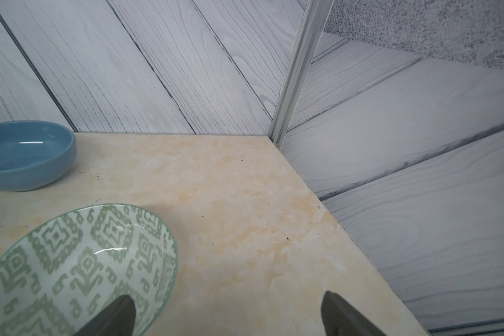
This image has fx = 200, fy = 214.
- need to line the fingers up with the grey-green patterned bowl at (102,252), which way, left or right?
- Left
- Which horizontal and vertical shift centers the end effector on the small blue bowl at (12,155)? Answer in cm.
- Left 30.0 centimetres and up 0.1 centimetres
- what depth is the small blue bowl at (12,155) at
Answer in cm.
- Roughly 26.9 centimetres
- Determine if the end effector, advanced 20 centimetres along its pointing direction, would still be short of the grey-green patterned bowl at (102,252). (yes/no)
- No
